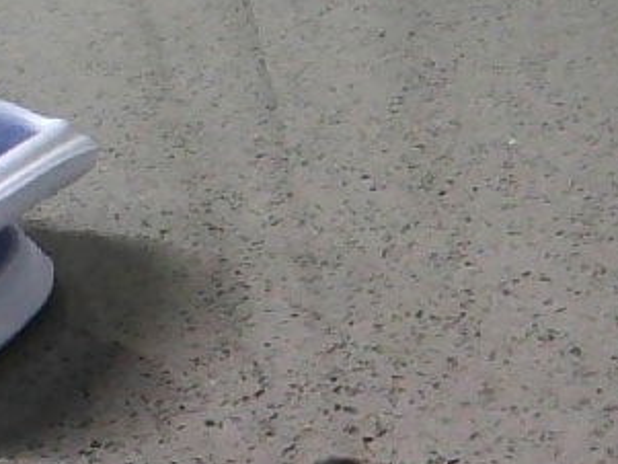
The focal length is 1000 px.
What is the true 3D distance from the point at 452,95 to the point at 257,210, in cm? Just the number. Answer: 9.2
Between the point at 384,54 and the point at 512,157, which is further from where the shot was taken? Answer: point at 384,54
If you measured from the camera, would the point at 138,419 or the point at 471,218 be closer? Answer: point at 138,419
